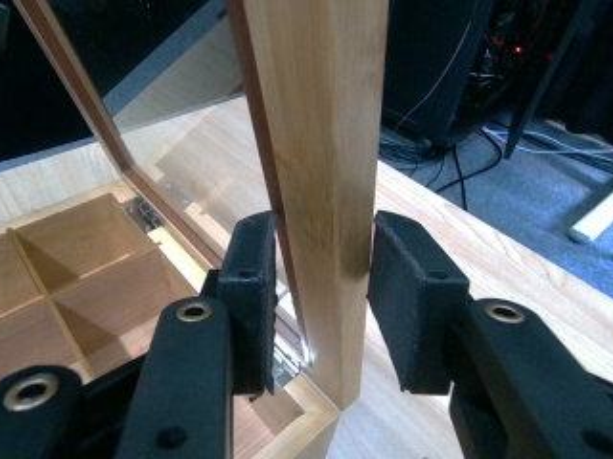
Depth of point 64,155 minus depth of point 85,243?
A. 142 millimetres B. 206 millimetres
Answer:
A. 142 millimetres
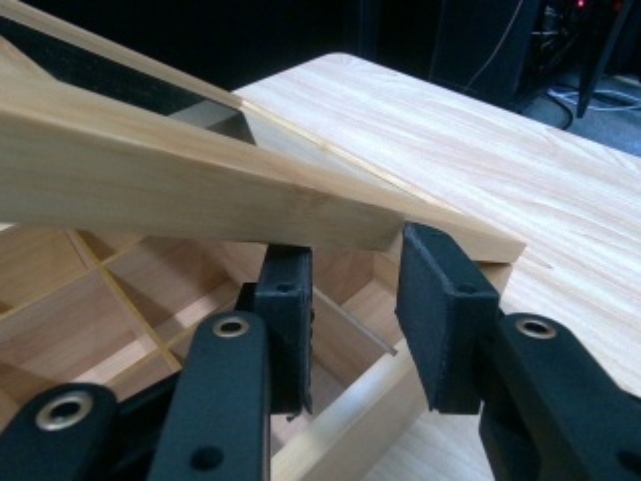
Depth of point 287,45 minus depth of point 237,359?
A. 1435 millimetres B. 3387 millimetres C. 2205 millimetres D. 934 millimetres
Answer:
D. 934 millimetres
